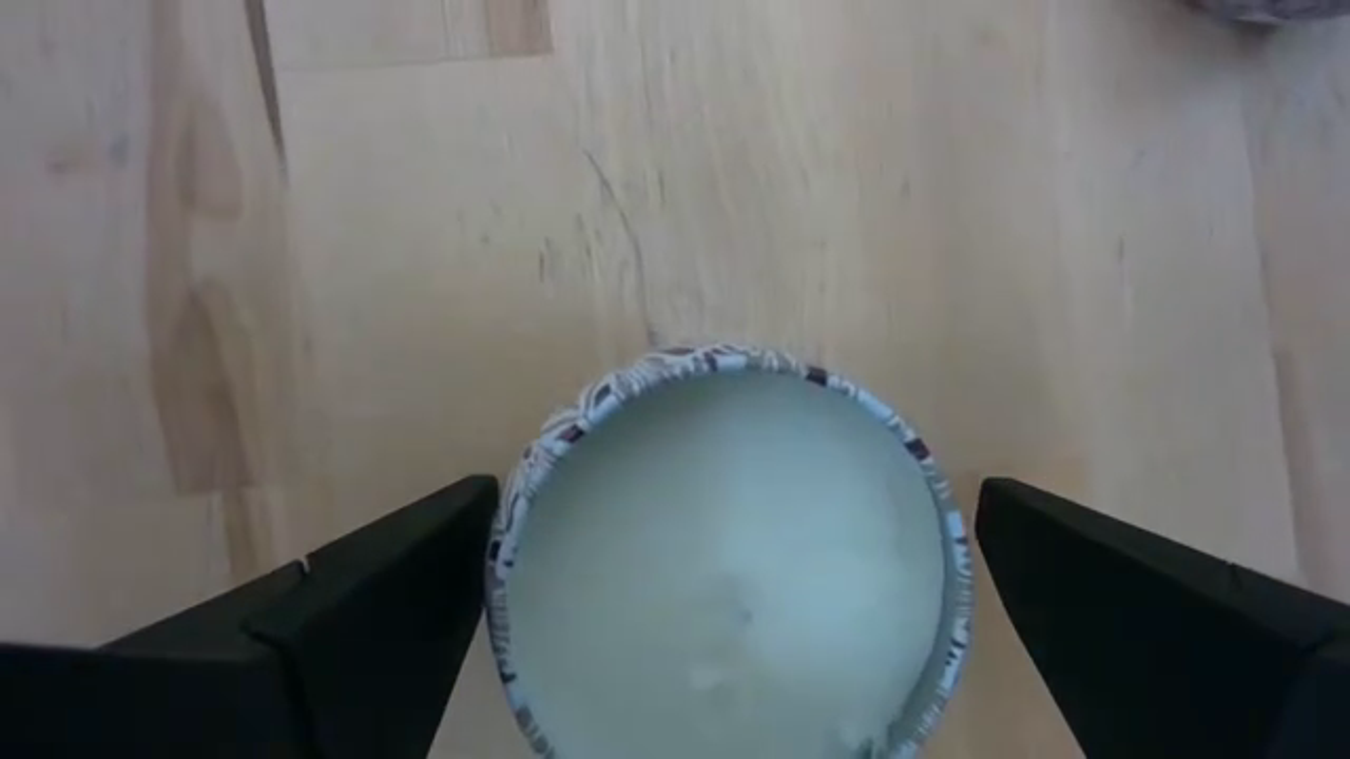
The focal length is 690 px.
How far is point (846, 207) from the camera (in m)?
0.123
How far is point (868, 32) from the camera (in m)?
0.125
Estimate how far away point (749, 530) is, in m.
0.110
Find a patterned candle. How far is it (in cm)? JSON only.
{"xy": [730, 559], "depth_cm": 11.0}
